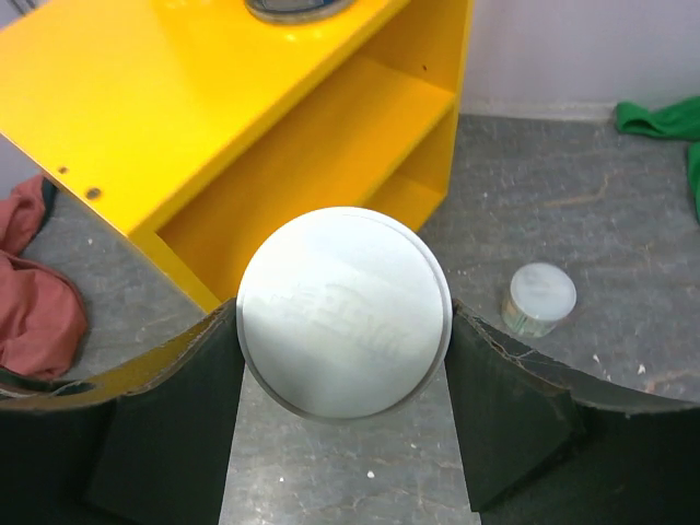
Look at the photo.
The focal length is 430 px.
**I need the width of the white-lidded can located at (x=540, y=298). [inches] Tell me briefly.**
The white-lidded can located at (x=540, y=298) measures 3.4 inches across.

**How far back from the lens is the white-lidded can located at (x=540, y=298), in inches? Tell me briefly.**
The camera is separated from the white-lidded can located at (x=540, y=298) by 18.0 inches.

